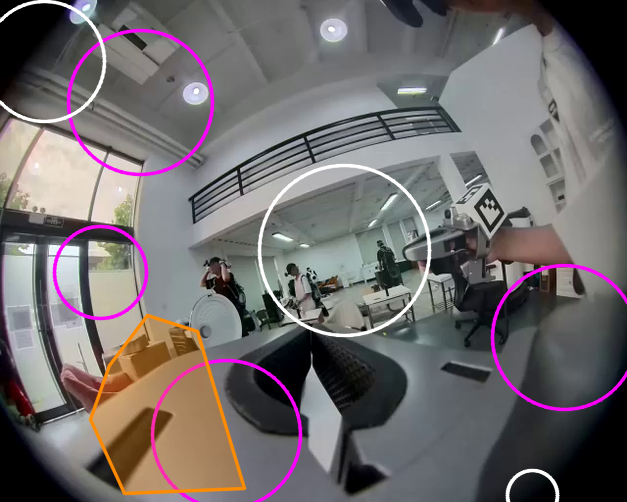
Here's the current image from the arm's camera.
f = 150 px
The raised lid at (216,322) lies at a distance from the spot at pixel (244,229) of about 3.53 meters.
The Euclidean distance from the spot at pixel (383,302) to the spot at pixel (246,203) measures 2.89 meters.
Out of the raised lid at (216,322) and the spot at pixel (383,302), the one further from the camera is the spot at pixel (383,302).
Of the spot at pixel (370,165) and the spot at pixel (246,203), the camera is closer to the spot at pixel (370,165).
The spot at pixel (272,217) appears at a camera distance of 3.18 meters.
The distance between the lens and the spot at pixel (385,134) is 2.24 meters.
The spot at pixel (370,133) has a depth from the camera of 2.32 meters.
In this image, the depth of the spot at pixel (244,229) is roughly 3.66 meters.
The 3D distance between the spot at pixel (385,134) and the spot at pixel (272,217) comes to 2.89 meters.
